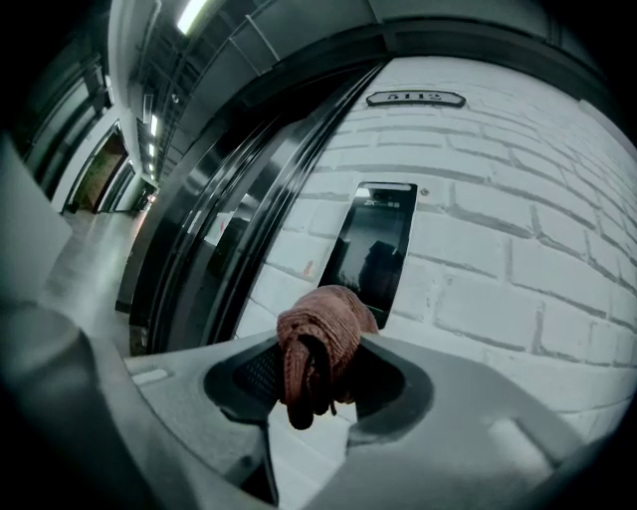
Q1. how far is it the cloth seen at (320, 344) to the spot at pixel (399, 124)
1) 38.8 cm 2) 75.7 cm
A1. 1

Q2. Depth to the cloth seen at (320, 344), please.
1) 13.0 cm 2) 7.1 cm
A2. 2

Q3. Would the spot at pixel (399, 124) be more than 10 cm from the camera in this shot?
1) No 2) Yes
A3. 2

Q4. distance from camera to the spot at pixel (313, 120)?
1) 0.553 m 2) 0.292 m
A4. 2

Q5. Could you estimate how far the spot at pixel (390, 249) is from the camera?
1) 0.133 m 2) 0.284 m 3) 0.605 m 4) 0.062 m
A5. 1

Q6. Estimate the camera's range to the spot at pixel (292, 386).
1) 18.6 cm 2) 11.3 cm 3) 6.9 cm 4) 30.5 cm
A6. 3

